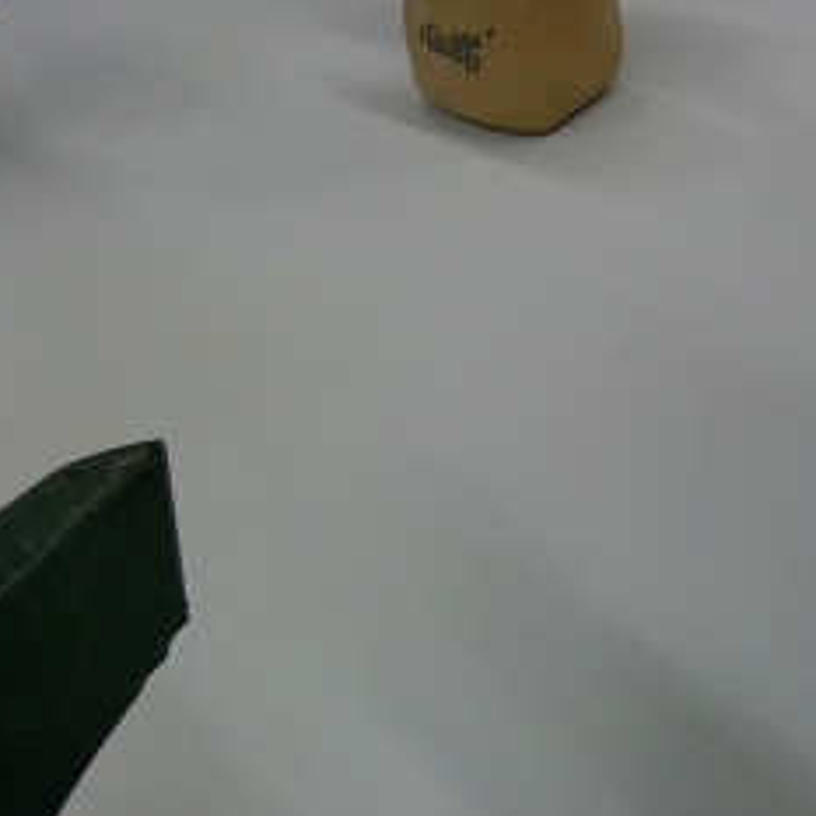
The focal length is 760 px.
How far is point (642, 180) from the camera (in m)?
0.256
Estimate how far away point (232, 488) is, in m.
0.190
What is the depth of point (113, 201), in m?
0.296
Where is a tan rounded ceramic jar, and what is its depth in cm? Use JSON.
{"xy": [516, 57], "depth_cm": 26.0}
